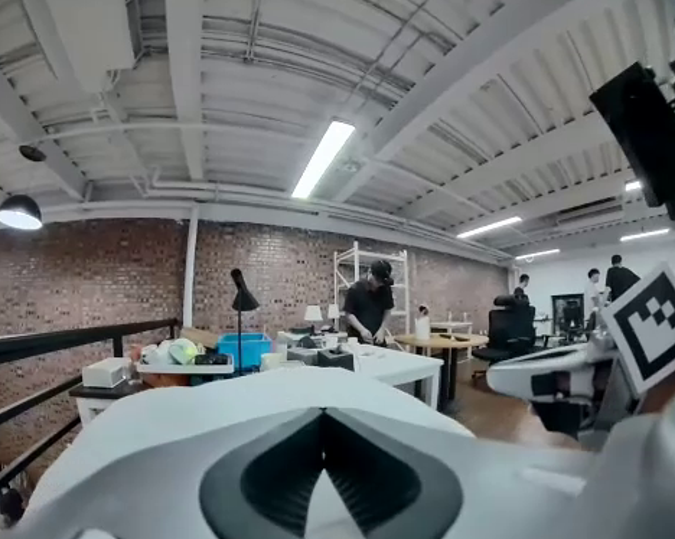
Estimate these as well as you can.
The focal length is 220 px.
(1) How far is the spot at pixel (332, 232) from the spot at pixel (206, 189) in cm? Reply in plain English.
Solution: About 201cm.
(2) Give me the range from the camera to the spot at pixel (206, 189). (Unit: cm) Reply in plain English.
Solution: Somewhere near 250cm.
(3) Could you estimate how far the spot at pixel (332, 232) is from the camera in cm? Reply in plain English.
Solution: The camera is 368cm from the spot at pixel (332, 232).
